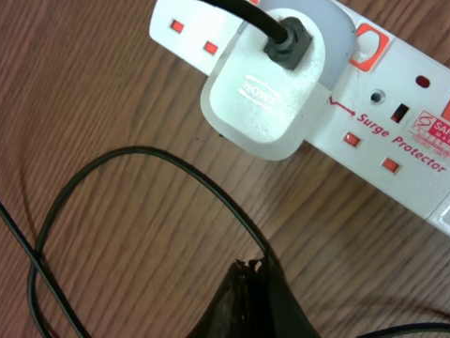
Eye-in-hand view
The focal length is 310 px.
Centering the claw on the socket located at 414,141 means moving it 0.072 m right and 0.023 m up.
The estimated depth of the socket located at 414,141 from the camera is 0.143 m.
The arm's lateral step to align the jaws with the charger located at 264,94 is 0.001 m right.
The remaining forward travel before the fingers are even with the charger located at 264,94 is 0.053 m.
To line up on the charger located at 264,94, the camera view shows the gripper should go up.
